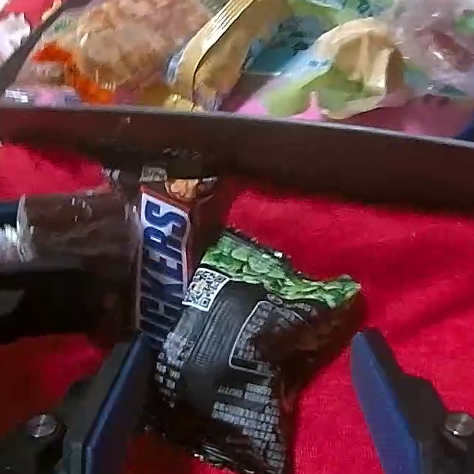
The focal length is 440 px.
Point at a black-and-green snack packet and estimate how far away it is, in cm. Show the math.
Location: (257, 326)
Edges: (171, 331), (304, 383)
Apparent span = √((304 − 171)² + (383 − 331)²) = 143 px
True span ≈ 3.9 cm
Depth = focal length × true span / apparent span = 440 × 3.9 / 143 = 12.0 cm
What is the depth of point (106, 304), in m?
0.108
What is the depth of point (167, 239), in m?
0.125
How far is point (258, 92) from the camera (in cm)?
17.6
